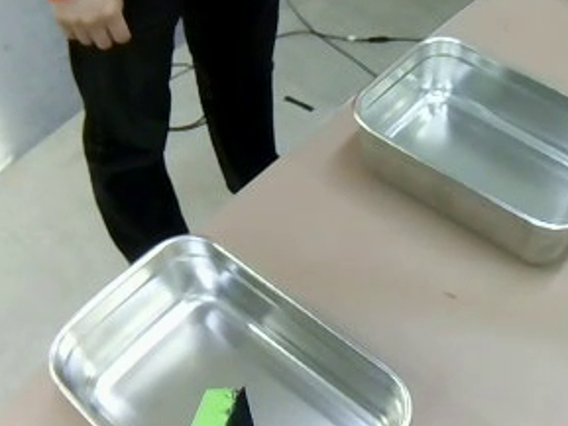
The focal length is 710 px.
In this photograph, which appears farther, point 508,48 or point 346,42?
point 346,42

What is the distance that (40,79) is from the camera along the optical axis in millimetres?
1885

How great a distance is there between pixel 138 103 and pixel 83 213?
630 mm

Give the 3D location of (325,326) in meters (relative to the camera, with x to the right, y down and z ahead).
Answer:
(0.022, 0.062, 0.383)

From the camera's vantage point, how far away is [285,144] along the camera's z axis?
1.746m

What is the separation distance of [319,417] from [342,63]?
1.603 meters

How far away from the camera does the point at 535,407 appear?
400mm

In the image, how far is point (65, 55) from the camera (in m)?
1.943

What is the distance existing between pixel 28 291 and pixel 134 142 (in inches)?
22.24

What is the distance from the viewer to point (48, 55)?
1943 mm

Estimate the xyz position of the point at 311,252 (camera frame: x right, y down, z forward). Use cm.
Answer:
(1.8, 2.6, 48.0)

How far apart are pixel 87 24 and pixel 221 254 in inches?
19.74

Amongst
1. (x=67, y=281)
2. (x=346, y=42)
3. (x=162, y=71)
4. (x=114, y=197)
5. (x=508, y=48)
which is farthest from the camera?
(x=346, y=42)

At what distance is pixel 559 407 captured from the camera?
1.309ft

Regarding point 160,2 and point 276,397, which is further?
point 160,2

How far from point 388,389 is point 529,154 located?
247 millimetres

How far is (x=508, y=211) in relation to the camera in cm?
43.4

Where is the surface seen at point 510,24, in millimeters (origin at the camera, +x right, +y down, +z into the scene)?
(210, -180, 634)

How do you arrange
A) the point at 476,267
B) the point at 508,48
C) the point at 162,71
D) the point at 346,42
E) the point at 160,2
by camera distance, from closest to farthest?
the point at 476,267 < the point at 508,48 < the point at 160,2 < the point at 162,71 < the point at 346,42

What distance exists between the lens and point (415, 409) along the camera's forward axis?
0.408 m

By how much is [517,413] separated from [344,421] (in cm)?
10.4

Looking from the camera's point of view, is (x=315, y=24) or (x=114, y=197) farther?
(x=315, y=24)

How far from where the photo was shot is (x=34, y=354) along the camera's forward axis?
1.385 metres
